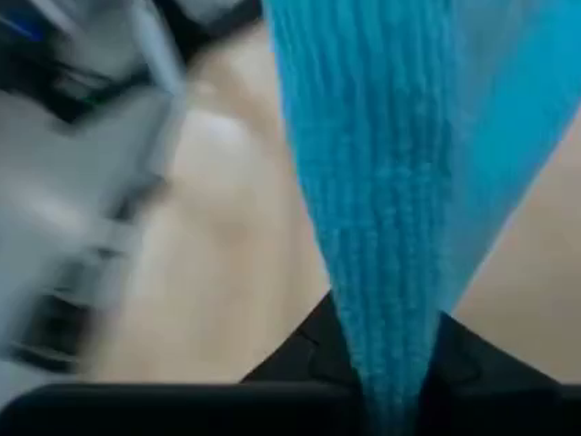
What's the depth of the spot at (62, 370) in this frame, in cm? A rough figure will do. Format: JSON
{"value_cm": 32}
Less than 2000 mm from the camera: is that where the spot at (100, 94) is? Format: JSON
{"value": true}
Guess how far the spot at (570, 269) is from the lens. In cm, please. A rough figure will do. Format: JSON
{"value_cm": 18}
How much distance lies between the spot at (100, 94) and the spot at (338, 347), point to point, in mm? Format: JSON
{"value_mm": 736}
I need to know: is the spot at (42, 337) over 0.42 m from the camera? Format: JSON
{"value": false}
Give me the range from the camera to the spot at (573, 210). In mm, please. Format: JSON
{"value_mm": 190}
